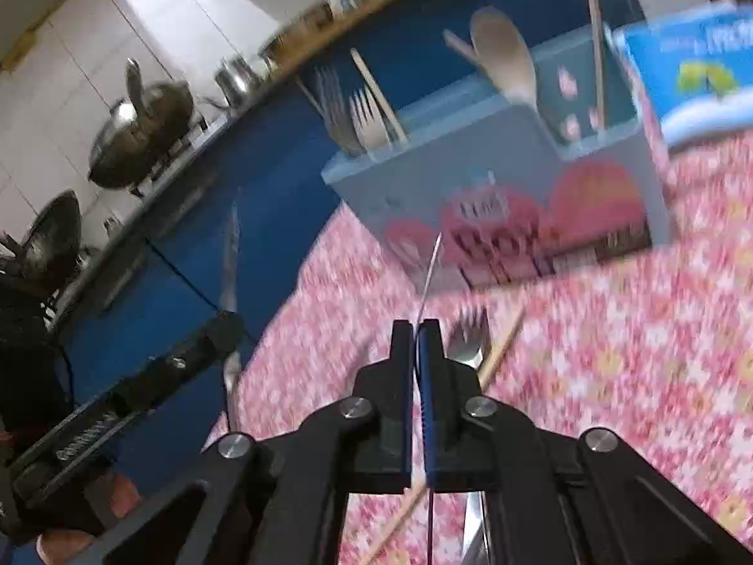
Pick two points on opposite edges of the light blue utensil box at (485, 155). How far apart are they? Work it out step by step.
Physical span ≈ 12.9 cm
Edges: (458, 81), (531, 278)
Span in pixels = √((531 − 458)² + (278 − 81)²) = 210 px
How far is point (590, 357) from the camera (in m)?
0.17
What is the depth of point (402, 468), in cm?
6.1
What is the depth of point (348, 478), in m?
0.06
